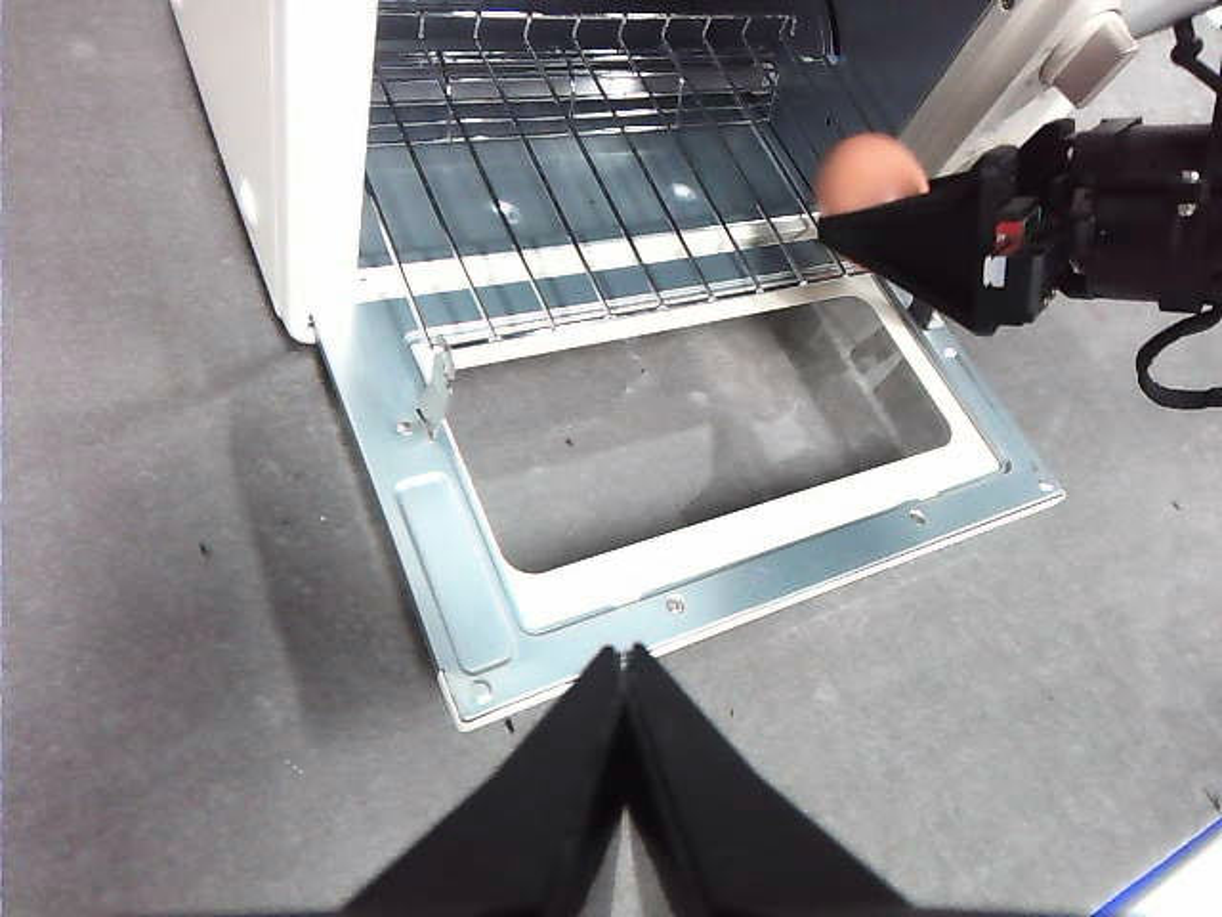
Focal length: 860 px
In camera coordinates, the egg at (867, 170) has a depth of 38.6 centimeters.
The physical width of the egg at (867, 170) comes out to 4.5 centimeters.
